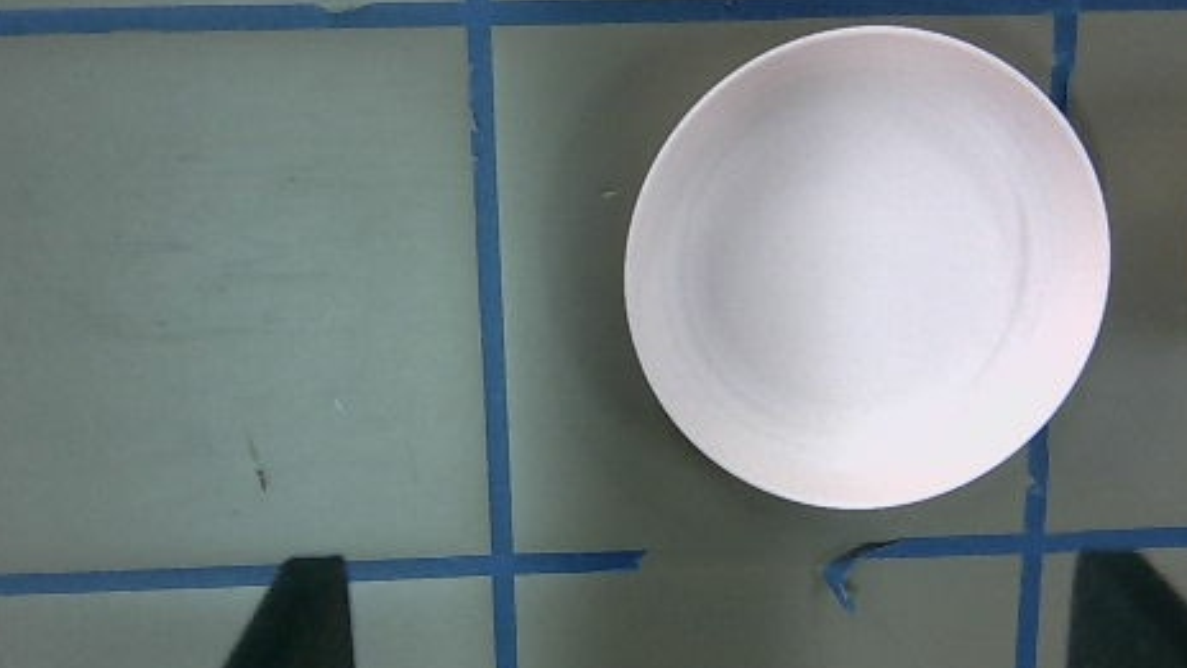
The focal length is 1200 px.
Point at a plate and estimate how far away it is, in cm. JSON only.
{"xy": [871, 270], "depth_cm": 49.7}
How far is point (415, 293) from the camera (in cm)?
49.4
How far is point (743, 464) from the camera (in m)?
0.49
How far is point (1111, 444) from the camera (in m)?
0.53
